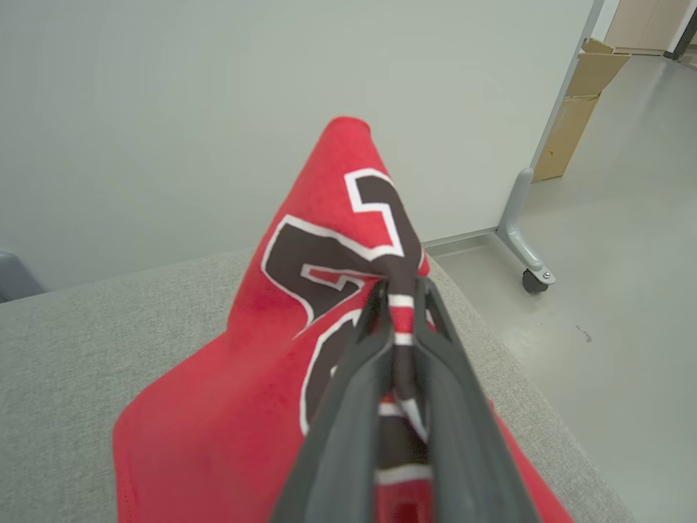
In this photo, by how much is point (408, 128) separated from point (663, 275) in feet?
3.144

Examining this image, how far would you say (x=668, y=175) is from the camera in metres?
1.346

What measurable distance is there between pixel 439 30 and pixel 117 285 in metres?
0.542

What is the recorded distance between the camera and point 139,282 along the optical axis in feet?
1.120

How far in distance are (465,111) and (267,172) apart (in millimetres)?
372

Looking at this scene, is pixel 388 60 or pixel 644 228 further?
pixel 644 228

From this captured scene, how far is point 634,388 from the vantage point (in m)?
0.728

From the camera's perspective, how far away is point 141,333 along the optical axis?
0.293 meters

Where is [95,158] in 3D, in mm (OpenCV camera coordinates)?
(-333, -136, 503)

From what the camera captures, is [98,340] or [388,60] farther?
[388,60]

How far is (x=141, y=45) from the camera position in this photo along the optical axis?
436 millimetres

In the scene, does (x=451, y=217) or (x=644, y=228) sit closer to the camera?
(x=451, y=217)

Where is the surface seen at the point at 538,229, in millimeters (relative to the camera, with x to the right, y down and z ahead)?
(652, -109, 1166)

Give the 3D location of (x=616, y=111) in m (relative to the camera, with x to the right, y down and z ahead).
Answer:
(1.456, -0.822, 1.775)

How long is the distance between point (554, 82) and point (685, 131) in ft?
5.316

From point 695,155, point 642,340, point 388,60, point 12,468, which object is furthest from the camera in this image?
point 695,155

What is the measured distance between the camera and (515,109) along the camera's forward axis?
670 mm

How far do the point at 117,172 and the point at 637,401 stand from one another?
105.4 centimetres

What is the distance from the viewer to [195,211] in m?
0.600

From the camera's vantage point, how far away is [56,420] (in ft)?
0.788

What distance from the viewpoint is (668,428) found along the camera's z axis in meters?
0.663

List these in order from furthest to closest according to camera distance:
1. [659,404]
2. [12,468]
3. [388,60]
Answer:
[659,404]
[388,60]
[12,468]

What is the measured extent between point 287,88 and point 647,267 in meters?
1.170
